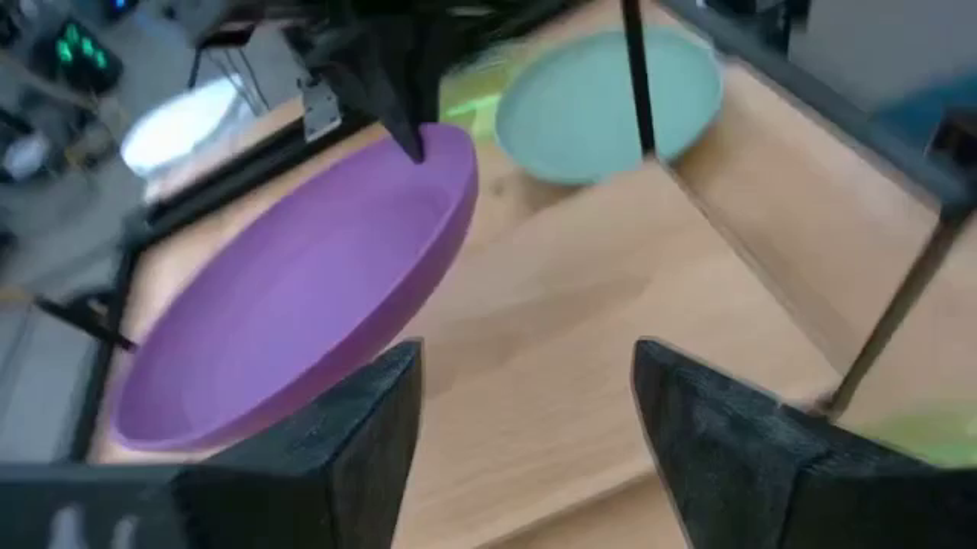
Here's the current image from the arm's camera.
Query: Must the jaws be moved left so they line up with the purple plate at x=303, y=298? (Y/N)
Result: Y
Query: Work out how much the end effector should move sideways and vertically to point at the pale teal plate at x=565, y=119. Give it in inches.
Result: 2.2 in right / 1.5 in up
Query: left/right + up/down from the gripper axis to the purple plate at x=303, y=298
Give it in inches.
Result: 3.9 in left / 1.3 in down
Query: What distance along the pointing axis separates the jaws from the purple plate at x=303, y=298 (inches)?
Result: about 4.7 in
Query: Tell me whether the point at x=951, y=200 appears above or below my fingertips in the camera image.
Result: above
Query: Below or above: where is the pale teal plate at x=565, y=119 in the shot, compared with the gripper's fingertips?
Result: above
